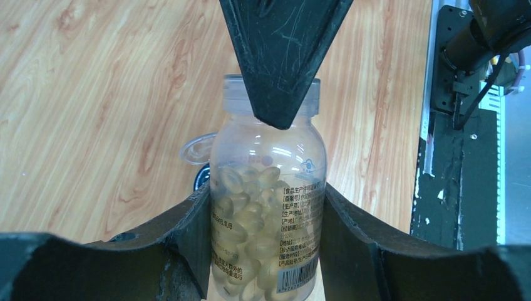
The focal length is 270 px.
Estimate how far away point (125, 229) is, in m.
0.330
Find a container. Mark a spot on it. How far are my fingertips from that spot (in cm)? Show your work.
Where the fingertips would meet: at (267, 184), depth ≈ 14.9 cm
Container: at (268, 160), depth ≈ 9.7 cm
Ahead = object depth - fingertip depth = 9.7 - 14.9 = -5.2 cm
Right of the fingertips ≈ 0.1 cm
Down from the fingertips ≈ -1.5 cm
Total distance = √(ahead² + right² + down²) = √((-5.2)² + 0.1² + (-1.5)²) = 5.4 cm
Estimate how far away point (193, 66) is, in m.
0.398
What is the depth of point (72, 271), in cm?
3.9
